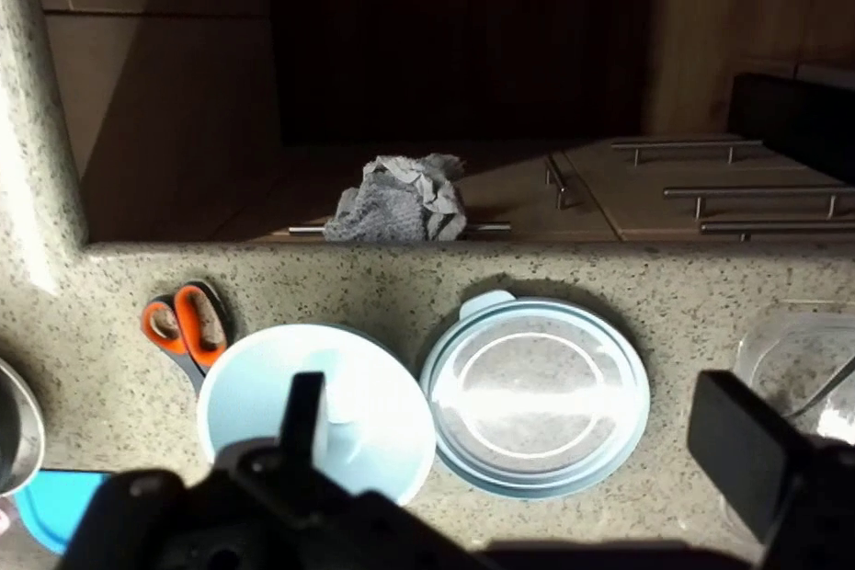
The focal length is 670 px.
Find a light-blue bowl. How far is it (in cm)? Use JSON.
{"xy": [356, 415], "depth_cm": 57.9}
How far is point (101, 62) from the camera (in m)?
0.620
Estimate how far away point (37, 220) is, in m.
0.553
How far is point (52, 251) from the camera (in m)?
0.563
